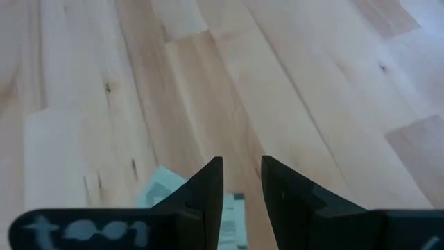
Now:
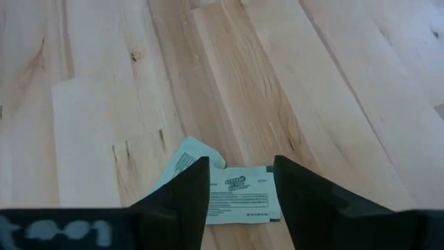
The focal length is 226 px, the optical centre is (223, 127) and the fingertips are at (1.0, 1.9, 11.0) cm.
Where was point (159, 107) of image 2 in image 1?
[132, 137]
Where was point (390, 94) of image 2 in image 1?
[347, 123]
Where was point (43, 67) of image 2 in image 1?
[16, 96]
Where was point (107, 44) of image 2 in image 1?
[83, 74]
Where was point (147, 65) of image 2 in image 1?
[121, 96]
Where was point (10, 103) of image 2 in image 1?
out of view
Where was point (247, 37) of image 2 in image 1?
[217, 70]
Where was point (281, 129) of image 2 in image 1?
[247, 157]
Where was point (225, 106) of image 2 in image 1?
[196, 136]
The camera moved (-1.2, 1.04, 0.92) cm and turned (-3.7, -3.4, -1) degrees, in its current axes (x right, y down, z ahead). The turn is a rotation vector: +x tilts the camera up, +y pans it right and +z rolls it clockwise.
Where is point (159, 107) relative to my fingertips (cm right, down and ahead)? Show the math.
Same point in image 1: (132, 137)
Lens distortion: small
With the camera's turn undone = (132, 137) rotated by (3.7, 3.4, 1) degrees = (147, 121)
Parallax in y = 121 − 107 = 14 px
Pixels from centre = 121 − 127 = -6 px
Depth = (focal length × move down − pixels from centre × move ahead) / parallax = (226 × 1.04 − (-6) × 0.92) / 14 = (235.04 − (-5.52)) / 14 = 240.56 / 14 = 17.2 cm
Right of the camera = (x − centre x) × depth / focal length = (159 − 223) × 17.2 / 226 = -4.9 cm
Down from the camera = (y − centre y) × depth / focal length = (107 − 127) × 17.2 / 226 = -1.5 cm
Offset = (right, down, depth) − fingertips = (-4.9, -1.5, 17.2) − (1.0, 1.9, 11.0) = (-5.9, -3.4, 6.2) cm
If I closed now, would that point be between the fingertips? no
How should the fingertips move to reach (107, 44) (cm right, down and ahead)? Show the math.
Same point in image 1: (83, 74)
Lens distortion: small, but there's too little parallax to triangulate reliably
Estimated depth ≈ 19.2 cm
Right of the camera ≈ -10.0 cm
Down from the camera ≈ -7.2 cm
Offset = (right, down, depth) − fingertips = (-10.0, -7.2, 19.2) − (1.0, 1.9, 11.0) = (-11.0, -9.1, 8.2) cm
If I closed now, would that point be between the fingertips? no
